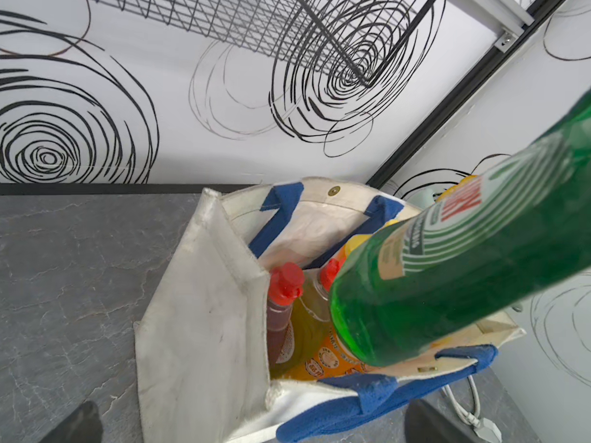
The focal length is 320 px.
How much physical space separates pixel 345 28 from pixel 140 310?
47.8 cm

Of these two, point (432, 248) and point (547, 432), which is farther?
point (547, 432)

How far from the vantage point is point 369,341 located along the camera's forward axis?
0.164 metres

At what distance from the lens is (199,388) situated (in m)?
0.252

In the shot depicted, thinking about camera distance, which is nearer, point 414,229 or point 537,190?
point 537,190

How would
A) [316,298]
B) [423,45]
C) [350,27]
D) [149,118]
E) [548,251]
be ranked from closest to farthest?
[548,251]
[316,298]
[149,118]
[350,27]
[423,45]

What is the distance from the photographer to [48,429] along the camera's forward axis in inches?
10.57

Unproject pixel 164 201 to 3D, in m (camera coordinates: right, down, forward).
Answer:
(-0.212, -0.030, 0.497)

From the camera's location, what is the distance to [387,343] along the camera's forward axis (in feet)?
0.525

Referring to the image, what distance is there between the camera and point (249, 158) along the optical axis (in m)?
0.622

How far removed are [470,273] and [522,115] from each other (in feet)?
2.369

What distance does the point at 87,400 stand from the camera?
0.976 feet

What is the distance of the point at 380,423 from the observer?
48.1cm

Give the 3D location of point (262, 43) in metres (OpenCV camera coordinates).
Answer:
(-0.050, -0.236, 0.458)

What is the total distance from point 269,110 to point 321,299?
35.7 cm

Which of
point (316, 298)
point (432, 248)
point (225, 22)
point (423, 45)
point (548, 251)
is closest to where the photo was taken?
point (548, 251)

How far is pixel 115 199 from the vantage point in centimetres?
44.8

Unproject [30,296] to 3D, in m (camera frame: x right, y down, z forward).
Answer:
(-0.294, 0.077, 0.319)

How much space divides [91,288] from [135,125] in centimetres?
22.6

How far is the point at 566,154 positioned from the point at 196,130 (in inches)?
18.85

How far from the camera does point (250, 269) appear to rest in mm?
208

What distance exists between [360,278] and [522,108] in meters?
0.719
